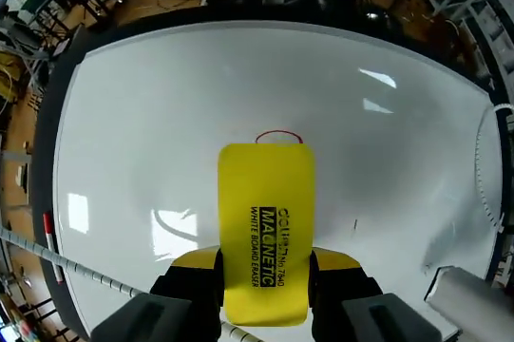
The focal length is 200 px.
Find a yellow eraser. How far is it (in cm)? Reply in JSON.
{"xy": [266, 180], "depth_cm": 9.5}
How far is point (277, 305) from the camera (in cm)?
8.6
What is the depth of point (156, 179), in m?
0.193
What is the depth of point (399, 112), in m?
0.203
